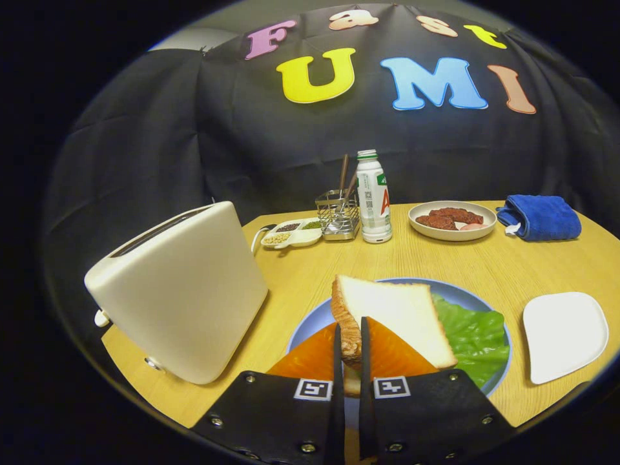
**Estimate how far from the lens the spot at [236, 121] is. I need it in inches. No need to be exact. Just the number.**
29

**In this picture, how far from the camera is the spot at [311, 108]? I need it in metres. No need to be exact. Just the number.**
0.65

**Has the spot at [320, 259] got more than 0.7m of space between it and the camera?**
No.

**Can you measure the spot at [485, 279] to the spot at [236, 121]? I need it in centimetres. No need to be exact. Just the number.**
98

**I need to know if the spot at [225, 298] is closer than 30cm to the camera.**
Yes.

